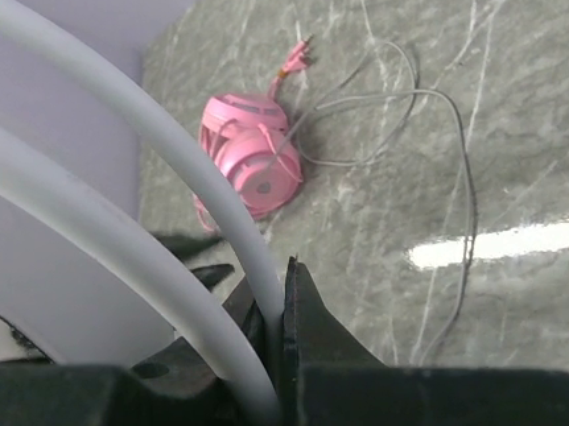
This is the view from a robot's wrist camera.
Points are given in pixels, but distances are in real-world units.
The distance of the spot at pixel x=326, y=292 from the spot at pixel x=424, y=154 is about 19 cm.
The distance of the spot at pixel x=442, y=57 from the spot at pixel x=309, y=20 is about 23 cm.
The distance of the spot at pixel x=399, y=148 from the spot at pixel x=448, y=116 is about 6 cm.
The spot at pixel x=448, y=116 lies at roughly 49 cm from the camera.
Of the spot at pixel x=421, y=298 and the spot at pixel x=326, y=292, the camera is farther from the spot at pixel x=326, y=292.
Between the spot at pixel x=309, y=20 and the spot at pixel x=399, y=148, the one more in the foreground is the spot at pixel x=399, y=148.
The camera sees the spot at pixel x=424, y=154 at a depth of 51 cm.
